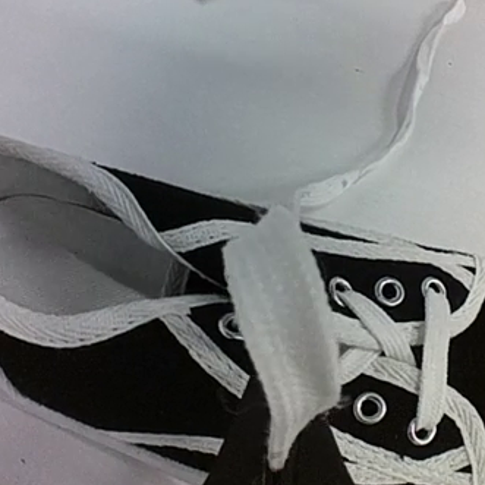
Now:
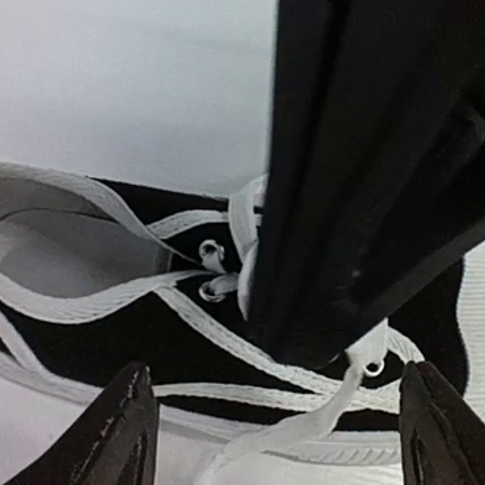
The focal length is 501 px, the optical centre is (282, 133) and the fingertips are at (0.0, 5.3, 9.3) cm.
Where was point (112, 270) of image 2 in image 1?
[114, 282]
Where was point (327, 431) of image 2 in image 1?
out of view
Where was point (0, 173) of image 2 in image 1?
out of view
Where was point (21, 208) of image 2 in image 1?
[14, 193]
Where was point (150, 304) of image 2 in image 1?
[153, 334]
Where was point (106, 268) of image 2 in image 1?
[107, 279]
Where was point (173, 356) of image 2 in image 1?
[176, 401]
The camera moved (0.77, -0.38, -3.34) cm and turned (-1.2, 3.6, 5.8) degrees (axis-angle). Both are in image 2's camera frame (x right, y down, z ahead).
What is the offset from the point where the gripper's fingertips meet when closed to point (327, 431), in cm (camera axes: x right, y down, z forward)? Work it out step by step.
Match in image 1: out of view, so can't triangulate
Estimated depth: about 13.7 cm
Right of the camera: about 1.4 cm
Down from the camera: about 9.3 cm
Offset = (right, down, depth) - fingertips = (1.4, 9.3, 13.7) - (0.0, 5.3, 9.3) = (1.4, 4.0, 4.4) cm
Between the fingers? no
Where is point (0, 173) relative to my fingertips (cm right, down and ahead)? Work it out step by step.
Match in image 1: out of view, so can't triangulate
Estimated depth: about 14.8 cm
Right of the camera: about -9.4 cm
Down from the camera: about 1.3 cm
Offset = (right, down, depth) - fingertips = (-9.4, 1.3, 14.8) - (0.0, 5.3, 9.3) = (-9.4, -4.0, 5.5) cm
Between the fingers? no
